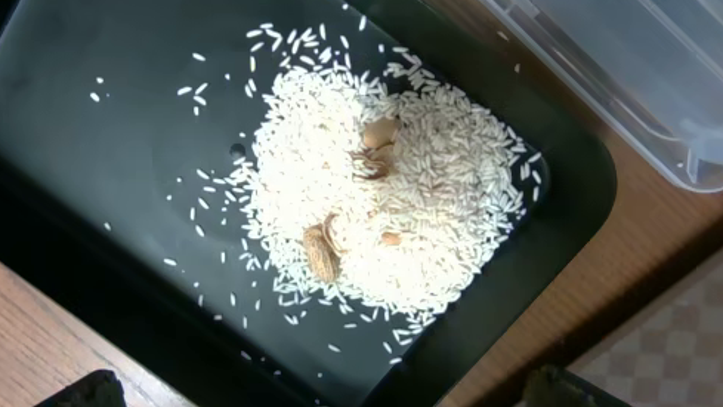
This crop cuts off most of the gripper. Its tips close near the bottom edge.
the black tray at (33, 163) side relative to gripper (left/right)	left
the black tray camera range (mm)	239
